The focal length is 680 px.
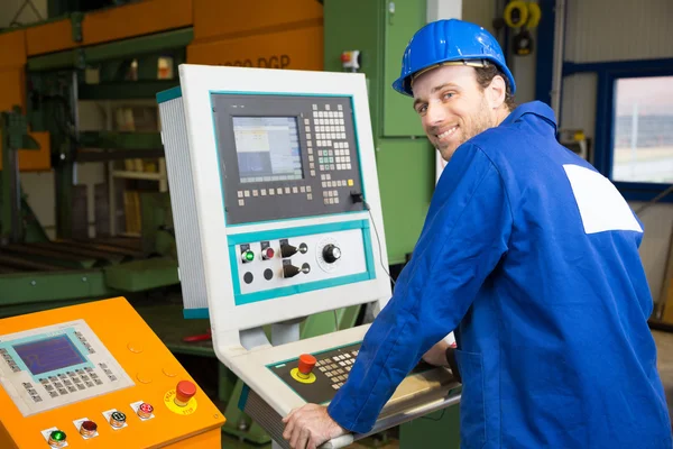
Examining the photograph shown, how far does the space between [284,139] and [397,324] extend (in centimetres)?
64

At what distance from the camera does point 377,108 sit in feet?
7.93

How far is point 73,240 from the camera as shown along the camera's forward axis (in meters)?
4.25

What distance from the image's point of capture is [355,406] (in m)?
1.17

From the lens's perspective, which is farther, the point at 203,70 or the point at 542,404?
the point at 203,70

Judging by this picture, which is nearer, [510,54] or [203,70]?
[203,70]

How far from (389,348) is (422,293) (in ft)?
0.36

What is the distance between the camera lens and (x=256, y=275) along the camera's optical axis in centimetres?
150

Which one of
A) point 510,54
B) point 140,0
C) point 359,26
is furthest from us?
point 510,54

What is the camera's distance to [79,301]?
11.1 feet

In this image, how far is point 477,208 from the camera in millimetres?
1082

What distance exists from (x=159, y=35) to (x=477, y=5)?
3.64 metres

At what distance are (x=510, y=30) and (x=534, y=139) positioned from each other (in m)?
5.36

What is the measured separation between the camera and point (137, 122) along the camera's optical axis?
6.32 meters

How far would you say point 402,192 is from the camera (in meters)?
2.57

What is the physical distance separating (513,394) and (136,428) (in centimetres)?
63

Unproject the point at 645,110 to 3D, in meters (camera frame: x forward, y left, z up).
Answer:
(5.57, -2.54, 0.94)

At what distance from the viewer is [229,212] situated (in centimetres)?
146

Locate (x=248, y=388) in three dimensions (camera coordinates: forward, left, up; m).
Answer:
(1.42, 0.18, -0.34)

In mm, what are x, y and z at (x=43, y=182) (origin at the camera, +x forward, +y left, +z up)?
(6359, 2753, 395)

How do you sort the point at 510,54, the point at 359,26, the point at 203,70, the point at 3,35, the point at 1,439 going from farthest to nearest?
the point at 510,54, the point at 3,35, the point at 359,26, the point at 203,70, the point at 1,439

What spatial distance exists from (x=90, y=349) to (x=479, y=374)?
704 mm

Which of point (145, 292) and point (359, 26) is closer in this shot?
point (359, 26)
